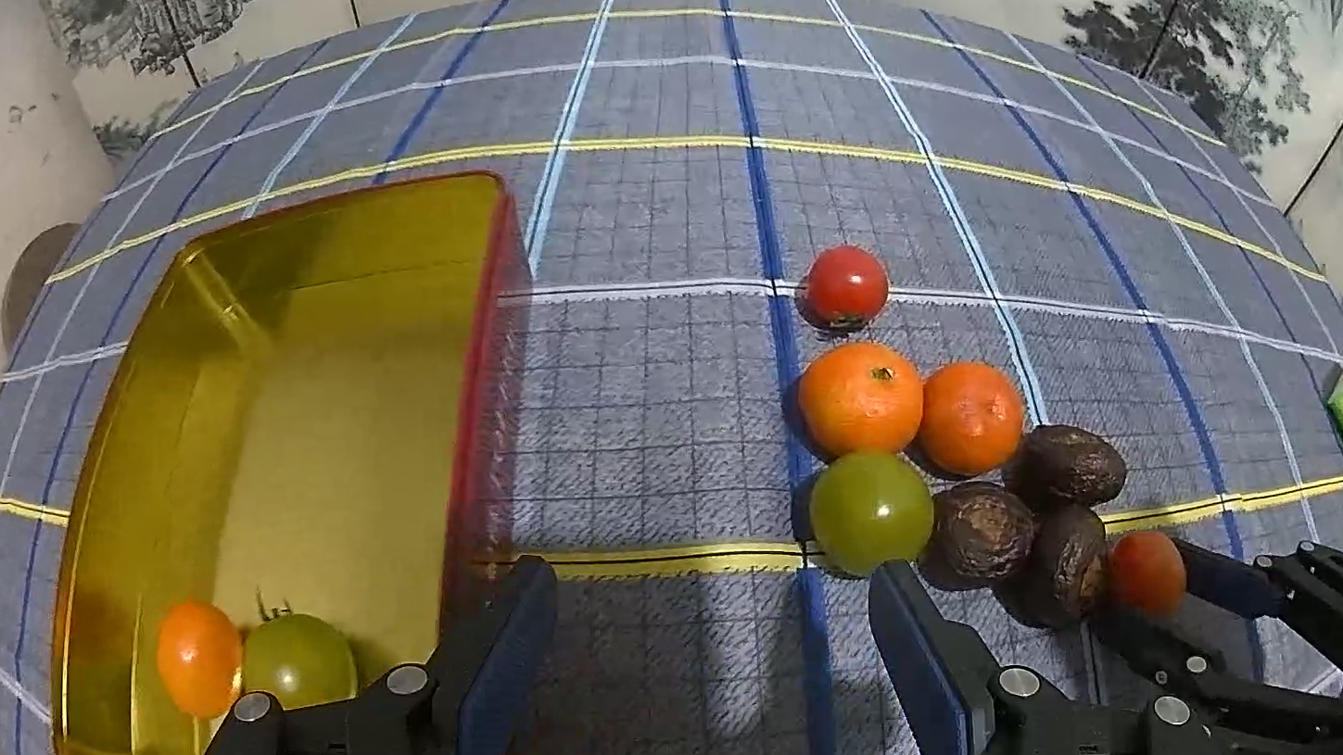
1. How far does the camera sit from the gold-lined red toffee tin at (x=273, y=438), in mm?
177 mm
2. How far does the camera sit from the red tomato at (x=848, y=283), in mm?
197 mm
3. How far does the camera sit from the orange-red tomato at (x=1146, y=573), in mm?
141 mm
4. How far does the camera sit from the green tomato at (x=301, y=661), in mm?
115 mm
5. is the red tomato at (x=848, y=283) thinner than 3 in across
yes
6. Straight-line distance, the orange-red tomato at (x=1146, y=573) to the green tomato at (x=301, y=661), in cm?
25.7 cm
